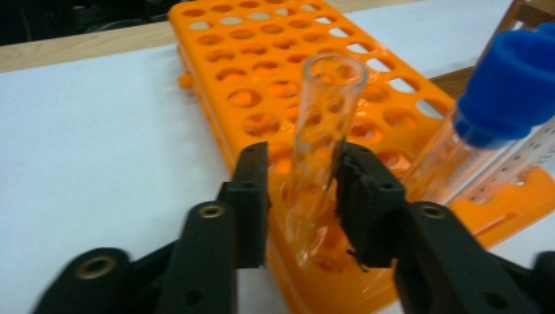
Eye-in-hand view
Of the blue-capped tube @ (511, 84) and the orange rack @ (262, 79), the one sitting further away is the orange rack.
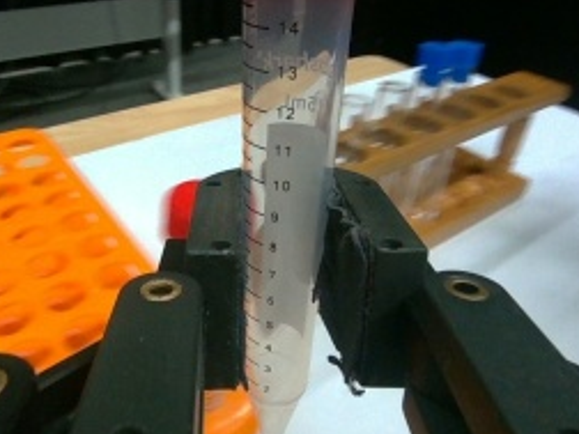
Of pixel (53, 207) and pixel (233, 109), the one sitting further away is pixel (233, 109).
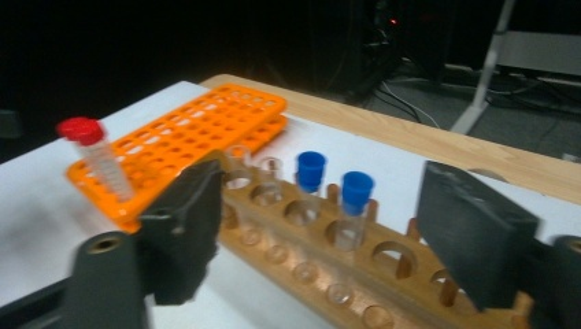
Of the wooden rack @ (384, 274) and pixel (28, 34), the one sitting further away is pixel (28, 34).
